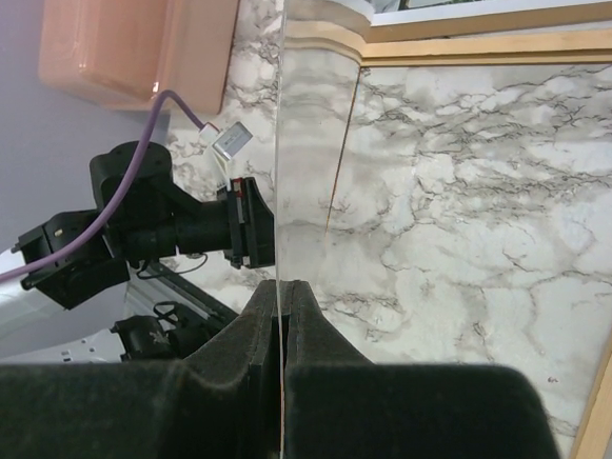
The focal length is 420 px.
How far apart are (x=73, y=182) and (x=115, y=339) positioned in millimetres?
331

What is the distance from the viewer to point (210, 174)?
2.209 feet

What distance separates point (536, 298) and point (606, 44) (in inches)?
8.19

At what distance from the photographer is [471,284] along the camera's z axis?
387mm

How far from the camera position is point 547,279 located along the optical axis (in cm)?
34.5

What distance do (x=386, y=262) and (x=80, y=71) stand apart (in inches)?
17.33

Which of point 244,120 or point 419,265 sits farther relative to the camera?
point 244,120

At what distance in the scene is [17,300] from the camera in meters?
0.364

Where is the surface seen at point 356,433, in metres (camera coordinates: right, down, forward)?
(0.004, 0.015, 0.030)

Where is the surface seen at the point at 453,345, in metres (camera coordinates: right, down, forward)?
(0.142, 0.112, 0.396)

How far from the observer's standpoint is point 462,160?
1.302ft

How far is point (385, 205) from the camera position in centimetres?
45.3

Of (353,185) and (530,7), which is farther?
(353,185)

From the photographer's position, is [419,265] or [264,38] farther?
[264,38]

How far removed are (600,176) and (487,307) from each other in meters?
0.142

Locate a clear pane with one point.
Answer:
(282,170)

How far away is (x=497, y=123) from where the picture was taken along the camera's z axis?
14.83 inches

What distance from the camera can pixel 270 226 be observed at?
46.6 cm
